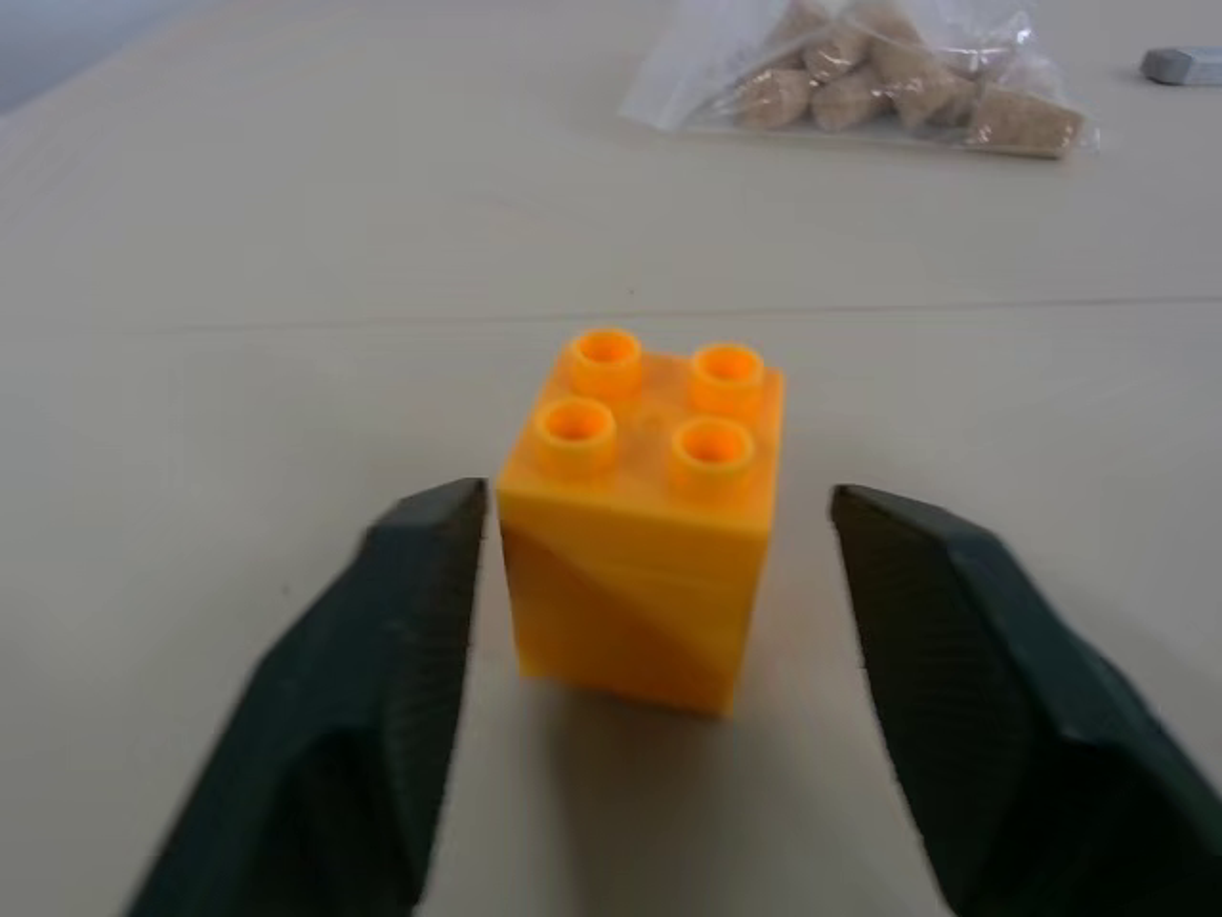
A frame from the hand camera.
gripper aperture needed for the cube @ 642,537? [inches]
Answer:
1.3 in
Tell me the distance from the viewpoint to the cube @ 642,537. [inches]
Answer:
3.5 in
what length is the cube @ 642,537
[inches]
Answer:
1.9 in
